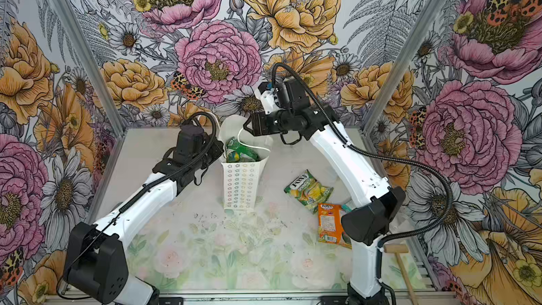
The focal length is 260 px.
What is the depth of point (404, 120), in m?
1.02
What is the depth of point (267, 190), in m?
1.01
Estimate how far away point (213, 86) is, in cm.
109.7
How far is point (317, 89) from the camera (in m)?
1.12
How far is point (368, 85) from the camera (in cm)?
110.6
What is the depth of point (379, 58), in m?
1.01
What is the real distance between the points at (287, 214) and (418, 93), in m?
0.65
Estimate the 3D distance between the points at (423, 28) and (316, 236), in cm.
80.2
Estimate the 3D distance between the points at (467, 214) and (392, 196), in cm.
44.9
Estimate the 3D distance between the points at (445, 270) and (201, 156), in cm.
86.0
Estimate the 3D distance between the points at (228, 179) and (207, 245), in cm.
25.1
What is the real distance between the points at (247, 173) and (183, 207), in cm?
31.9
